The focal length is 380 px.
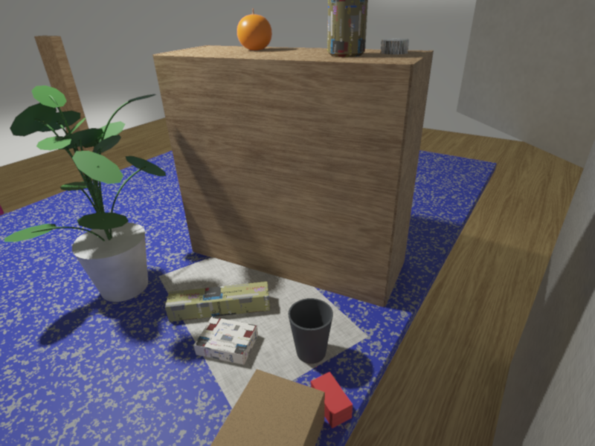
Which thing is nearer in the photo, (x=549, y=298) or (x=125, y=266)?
(x=125, y=266)

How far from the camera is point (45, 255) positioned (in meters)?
0.96

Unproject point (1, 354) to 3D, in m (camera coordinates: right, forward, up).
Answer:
(-0.533, 0.688, -0.237)

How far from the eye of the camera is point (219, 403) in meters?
0.59

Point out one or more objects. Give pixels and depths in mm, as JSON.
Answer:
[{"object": "box", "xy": [217, 301], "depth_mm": 736}, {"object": "block", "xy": [333, 400], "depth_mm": 555}, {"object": "gear", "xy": [394, 46], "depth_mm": 628}]

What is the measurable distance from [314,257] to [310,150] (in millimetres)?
229

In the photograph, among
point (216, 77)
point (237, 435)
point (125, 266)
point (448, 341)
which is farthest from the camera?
point (448, 341)

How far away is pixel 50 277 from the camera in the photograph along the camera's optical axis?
87.9 cm

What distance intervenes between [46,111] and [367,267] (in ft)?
2.16

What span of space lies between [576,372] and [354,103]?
0.53 meters

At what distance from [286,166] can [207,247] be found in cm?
33.0

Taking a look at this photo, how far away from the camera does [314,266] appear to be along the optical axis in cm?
79.4

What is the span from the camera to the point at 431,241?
0.96 m

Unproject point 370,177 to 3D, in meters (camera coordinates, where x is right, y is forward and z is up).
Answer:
(0.122, 0.643, 0.077)

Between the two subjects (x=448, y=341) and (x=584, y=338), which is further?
(x=448, y=341)

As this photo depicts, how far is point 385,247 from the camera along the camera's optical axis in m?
0.70

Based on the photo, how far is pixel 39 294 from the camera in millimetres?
828

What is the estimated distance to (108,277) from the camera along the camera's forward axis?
75.4 centimetres
